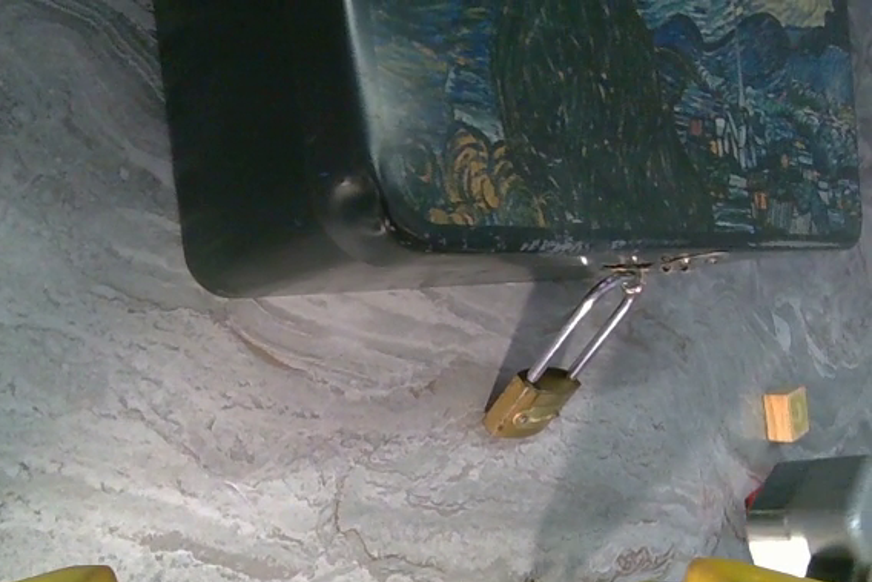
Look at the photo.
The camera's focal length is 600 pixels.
To end up at the small tan block @ (x=785, y=413), should the painted box @ (x=581, y=123) be nudged left or right? right
Relative to where the small tan block @ (x=785, y=413) is in the frame, is the painted box @ (x=581, y=123) up or down? up
what's the camera-frame offset from the small tan block @ (x=785, y=413) to the brass padlock @ (x=531, y=403) (left/right, up/down, forward/back)? No need to be exact. left by 20 cm, up by 2 cm, back by 16 cm
Is the small tan block @ (x=785, y=413) wider than 7 cm across? no
From where the camera sits, is the brass padlock farther or closer than the painted box @ (x=581, y=123)? farther
